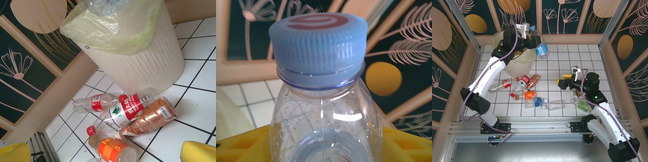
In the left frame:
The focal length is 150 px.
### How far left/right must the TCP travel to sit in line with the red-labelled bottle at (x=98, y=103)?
Left 0.016 m.

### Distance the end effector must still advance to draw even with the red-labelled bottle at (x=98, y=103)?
About 0.376 m.

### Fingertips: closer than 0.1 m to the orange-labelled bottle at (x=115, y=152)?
Nope.

